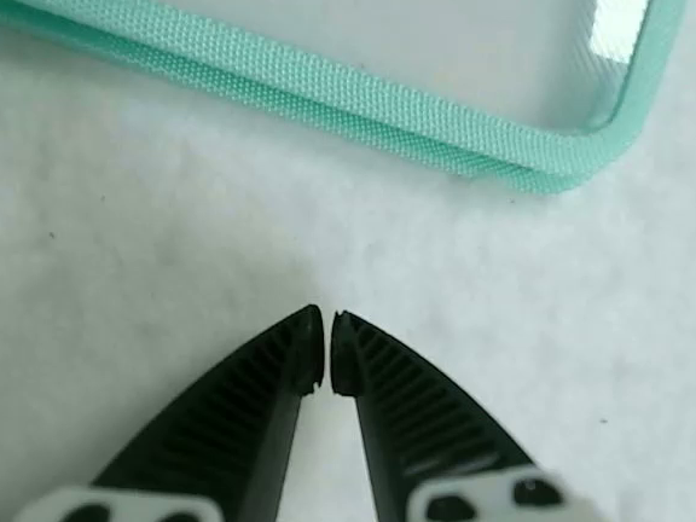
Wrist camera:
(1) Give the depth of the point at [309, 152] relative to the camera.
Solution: Roughly 156 millimetres from the viewpoint.
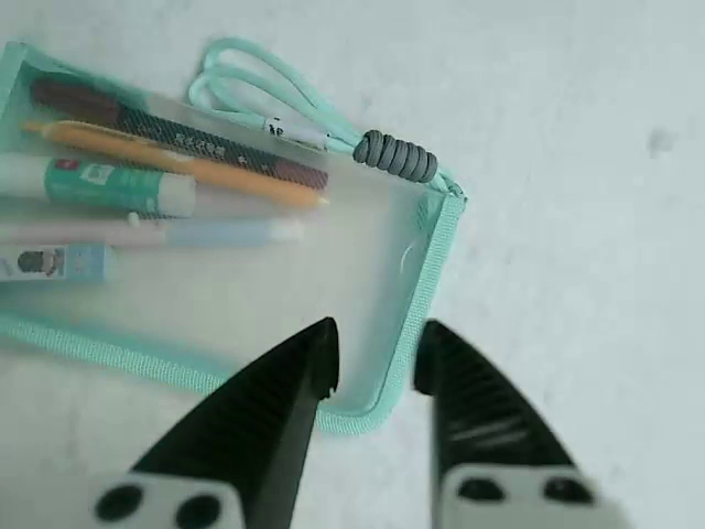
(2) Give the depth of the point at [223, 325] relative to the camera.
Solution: Roughly 244 millimetres from the viewpoint.
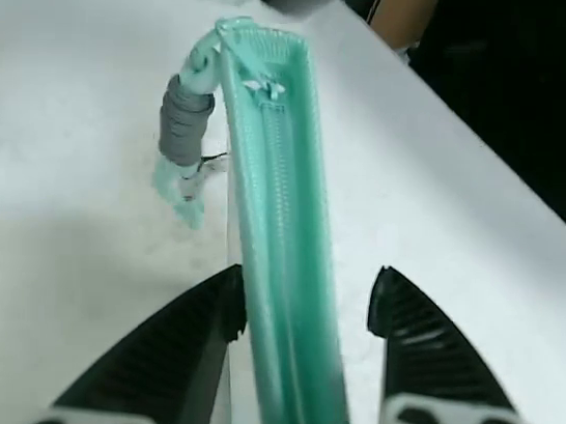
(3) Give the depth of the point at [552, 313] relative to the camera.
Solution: Roughly 397 millimetres from the viewpoint.
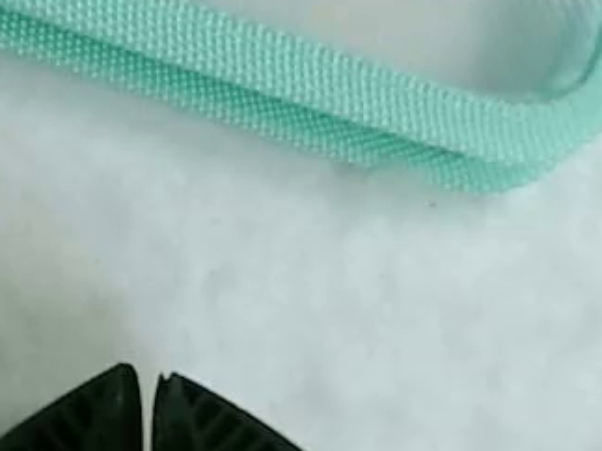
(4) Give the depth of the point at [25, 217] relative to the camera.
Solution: Roughly 149 millimetres from the viewpoint.
